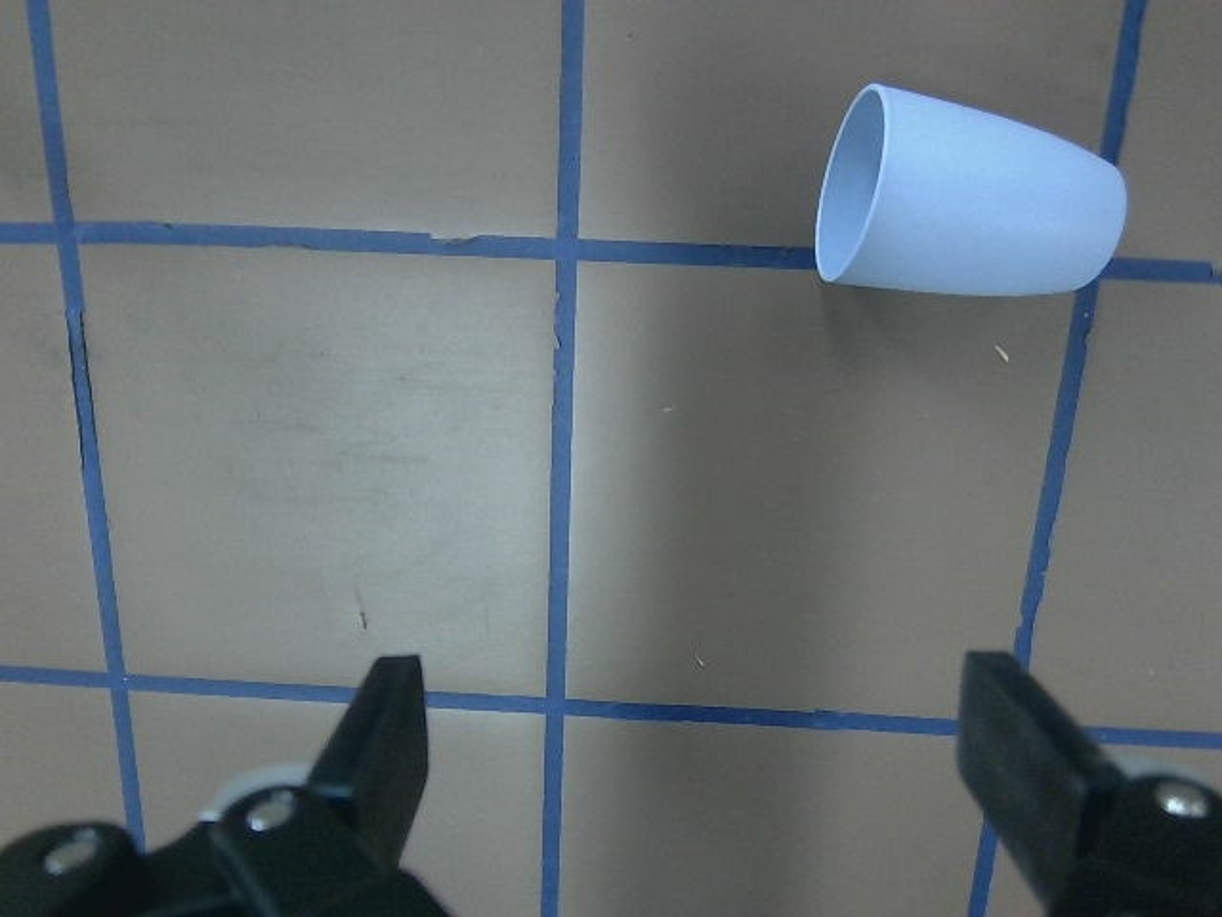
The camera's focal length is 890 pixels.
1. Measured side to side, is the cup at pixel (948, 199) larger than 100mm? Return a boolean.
False
